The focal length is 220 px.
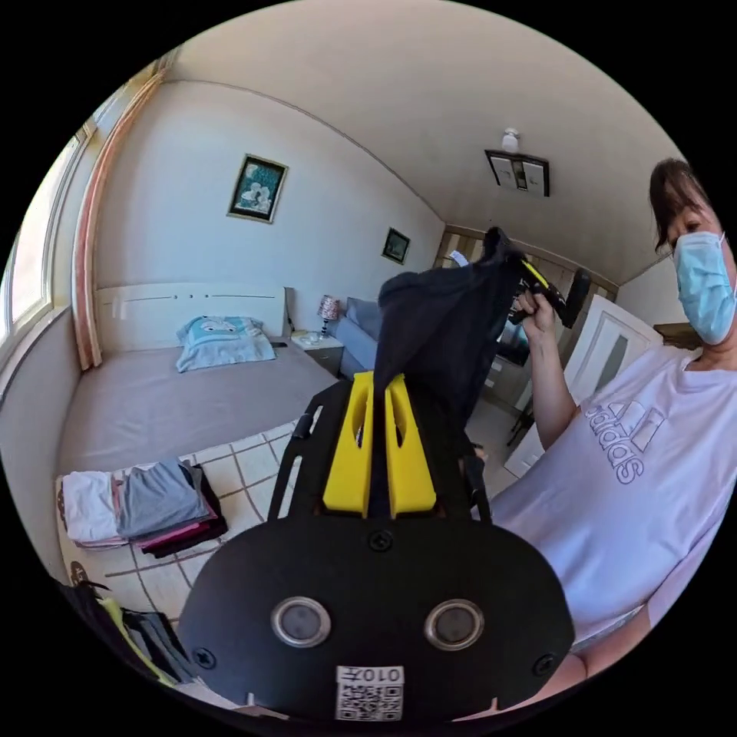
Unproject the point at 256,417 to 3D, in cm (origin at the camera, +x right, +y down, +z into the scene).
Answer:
(-65.2, 23.5, 112.3)

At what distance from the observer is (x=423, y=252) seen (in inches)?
148.08

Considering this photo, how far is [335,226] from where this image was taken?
2.261 metres

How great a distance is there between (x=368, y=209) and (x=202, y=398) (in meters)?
2.930

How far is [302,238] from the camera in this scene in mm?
2062

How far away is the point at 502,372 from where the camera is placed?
150.38 inches

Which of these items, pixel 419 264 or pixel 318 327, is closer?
pixel 318 327

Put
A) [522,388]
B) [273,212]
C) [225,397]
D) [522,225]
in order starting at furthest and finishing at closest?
[522,388] > [522,225] > [273,212] > [225,397]

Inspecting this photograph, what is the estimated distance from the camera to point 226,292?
5.681ft

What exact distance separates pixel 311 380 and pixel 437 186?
325.7 centimetres

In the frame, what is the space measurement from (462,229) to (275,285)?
13.140ft

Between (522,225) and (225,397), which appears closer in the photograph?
(225,397)

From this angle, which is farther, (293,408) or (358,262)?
(358,262)

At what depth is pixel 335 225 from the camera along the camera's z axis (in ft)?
7.384

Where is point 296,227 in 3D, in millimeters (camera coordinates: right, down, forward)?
(-801, -1620, 1953)

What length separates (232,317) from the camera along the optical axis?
71.87 inches

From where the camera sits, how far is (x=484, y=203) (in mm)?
2316

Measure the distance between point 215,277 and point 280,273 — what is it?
2.332 feet

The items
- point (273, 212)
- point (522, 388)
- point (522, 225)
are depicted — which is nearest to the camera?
point (273, 212)

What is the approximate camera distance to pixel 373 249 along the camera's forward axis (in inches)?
112.60

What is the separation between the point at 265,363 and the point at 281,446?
36.38 inches

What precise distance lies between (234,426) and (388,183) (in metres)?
3.513

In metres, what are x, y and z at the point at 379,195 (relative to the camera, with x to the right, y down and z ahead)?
(0.135, -2.555, 2.423)
